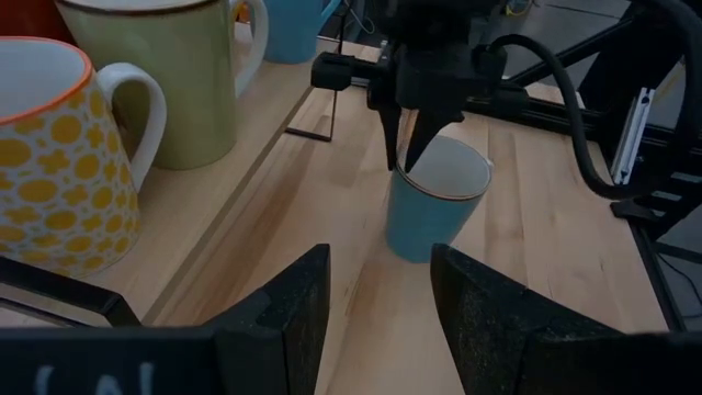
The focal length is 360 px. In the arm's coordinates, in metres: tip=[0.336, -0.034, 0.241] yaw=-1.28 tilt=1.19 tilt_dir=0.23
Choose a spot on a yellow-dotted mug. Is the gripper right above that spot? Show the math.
Yellow-dotted mug: pixel (55, 165)
Going straight down, the gripper lands: below the image
Offset right in the image ≈ -0.135 m
Offset up in the image ≈ 0.052 m
Image right, in the arm's axes = (cos(yaw), sin(yaw)) = (cos(-1.28), sin(-1.28)) = (0.287, -0.958)
Image up, in the arm's axes = (-sin(yaw), cos(yaw)) = (0.958, 0.287)
Move = offset right * image right + offset up * image up = -0.135 * (0.287, -0.958) + 0.052 * (0.958, 0.287) = (0.011, 0.144) m
New position = tip + move = (0.336, -0.034) + (0.011, 0.144) = (0.347, 0.110) m
Length of the move = sqrt(0.011^2 + 0.144^2) = 0.144 m
Lined up (within 0.02 m)? 0.144 >= 0.02, so no
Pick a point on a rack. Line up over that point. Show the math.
Rack: pixel (68, 288)
Going straight down, the gripper lands: below the image
Offset right in the image ≈ -0.135 m
Offset up in the image ≈ 0.025 m
Image right, in the arm's axes = (cos(yaw), sin(yaw)) = (cos(-1.28), sin(-1.28)) = (0.287, -0.958)
Image up, in the arm's axes = (-sin(yaw), cos(yaw)) = (0.958, 0.287)
Move = offset right * image right + offset up * image up = -0.135 * (0.287, -0.958) + 0.025 * (0.958, 0.287) = (-0.015, 0.137) m
New position = tip + move = (0.336, -0.034) + (-0.015, 0.137) = (0.321, 0.103) m
Length of the move = sqrt((-0.015)^2 + 0.137^2) = 0.138 m
Already lined up (within 0.02 m)? 0.138 >= 0.02, so no
